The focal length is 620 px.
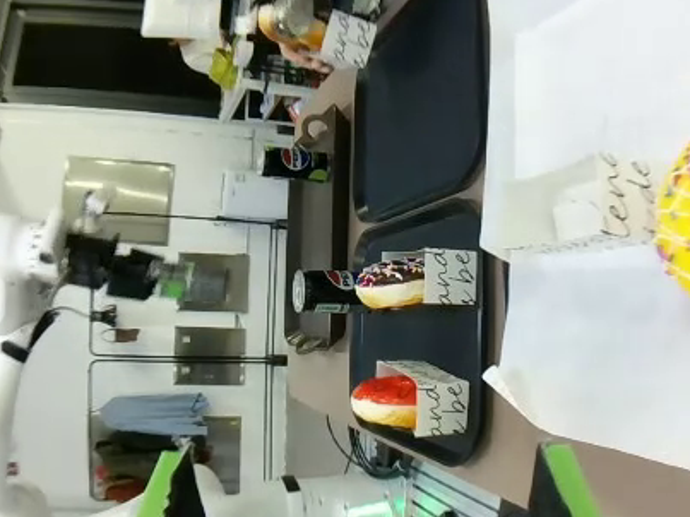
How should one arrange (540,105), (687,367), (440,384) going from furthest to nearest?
(440,384) → (540,105) → (687,367)

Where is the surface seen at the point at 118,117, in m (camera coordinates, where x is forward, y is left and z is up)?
(4.248, 1.645, 1.040)

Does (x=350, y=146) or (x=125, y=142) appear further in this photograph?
(x=125, y=142)

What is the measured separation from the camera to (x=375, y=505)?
1041mm

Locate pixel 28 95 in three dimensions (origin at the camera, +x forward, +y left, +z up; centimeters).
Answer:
(407.8, 234.0, 123.0)

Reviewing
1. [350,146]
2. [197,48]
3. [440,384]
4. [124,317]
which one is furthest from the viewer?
[124,317]

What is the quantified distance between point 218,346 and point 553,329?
159.95 inches

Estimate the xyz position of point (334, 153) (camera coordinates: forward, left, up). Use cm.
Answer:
(95.2, 1.6, 16.3)

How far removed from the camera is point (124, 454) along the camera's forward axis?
403.7cm

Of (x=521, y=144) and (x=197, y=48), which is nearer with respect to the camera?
(x=521, y=144)

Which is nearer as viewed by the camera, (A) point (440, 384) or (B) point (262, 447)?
(A) point (440, 384)

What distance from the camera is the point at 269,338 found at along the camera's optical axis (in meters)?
4.419

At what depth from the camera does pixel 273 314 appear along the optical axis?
4.438 metres

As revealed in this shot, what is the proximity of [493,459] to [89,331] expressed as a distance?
13.263 feet

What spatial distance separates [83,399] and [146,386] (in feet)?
1.560

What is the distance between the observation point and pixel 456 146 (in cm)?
62.7

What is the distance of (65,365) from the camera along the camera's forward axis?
157.99 inches

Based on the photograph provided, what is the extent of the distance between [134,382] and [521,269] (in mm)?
4071

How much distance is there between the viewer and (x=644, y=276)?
0.364 metres

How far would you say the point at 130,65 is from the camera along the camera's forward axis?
431.1cm

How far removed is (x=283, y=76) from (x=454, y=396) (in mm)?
2479

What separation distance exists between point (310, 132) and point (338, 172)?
195 mm

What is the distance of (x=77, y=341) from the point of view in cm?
405.1
